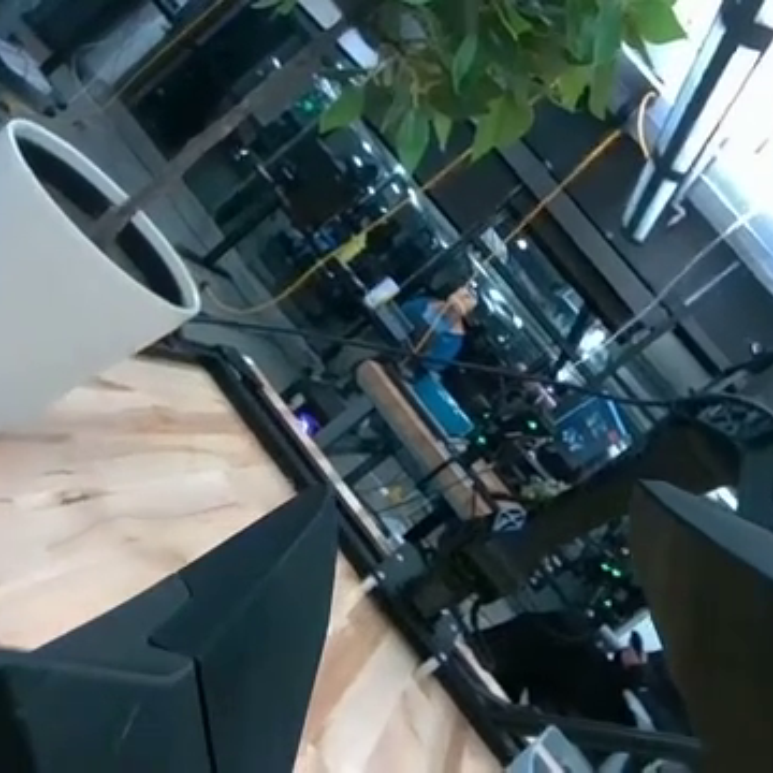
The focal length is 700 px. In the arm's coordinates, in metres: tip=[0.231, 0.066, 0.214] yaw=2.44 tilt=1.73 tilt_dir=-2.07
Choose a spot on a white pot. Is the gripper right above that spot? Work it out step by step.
White pot: at (7, 310)
Where the gripper would land: left of the picture
Error right in the picture ≈ -0.164 m, ignoring height (the point only appears right of the landing spot because of the viewpoint)
Error up in the picture ≈ 0.238 m
Picture right, in the arm's axes = (cos(yaw), sin(yaw)) = (cos(2.44), sin(2.44)) = (-0.764, 0.645)
Picture up, in the arm's axes = (-sin(yaw), cos(yaw)) = (-0.645, -0.764)
Move = error right × picture right + error up × picture up = -0.164 × (-0.764, 0.645) + 0.238 × (-0.645, -0.764) = (-0.028, -0.288) m
New position = tip + move = (0.231, 0.066) + (-0.028, -0.288) = (0.203, -0.222) m
Length of the move = √((-0.028)² + (-0.288)²) = 0.289 m
Lined up (within 0.02 m)? 0.289 ≥ 0.02, so no
